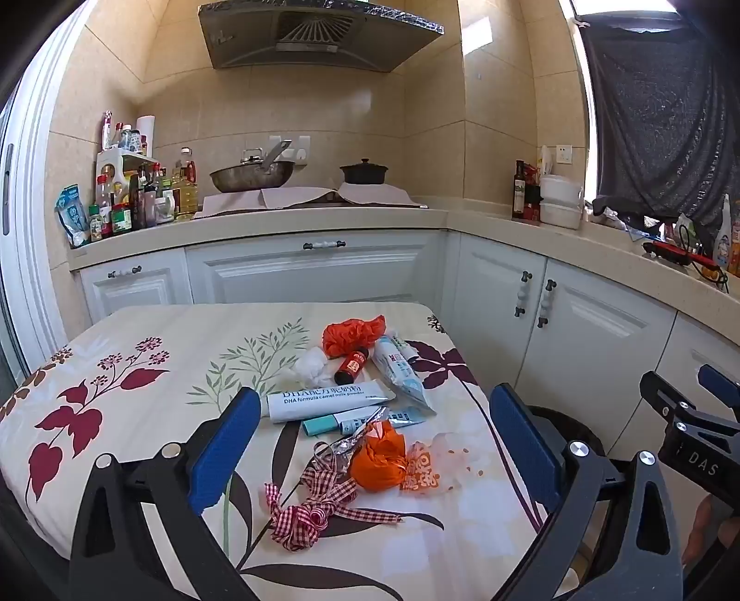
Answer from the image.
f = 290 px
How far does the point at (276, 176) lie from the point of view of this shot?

The estimated depth of the point at (276, 176) from the camera is 84.0 cm.

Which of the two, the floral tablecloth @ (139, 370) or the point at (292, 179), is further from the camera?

In terms of distance to the camera, between the floral tablecloth @ (139, 370) and the point at (292, 179) the larger belongs to the point at (292, 179).

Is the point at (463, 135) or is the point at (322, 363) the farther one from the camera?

Between the point at (463, 135) and the point at (322, 363), the object deeper in the scene is the point at (463, 135).

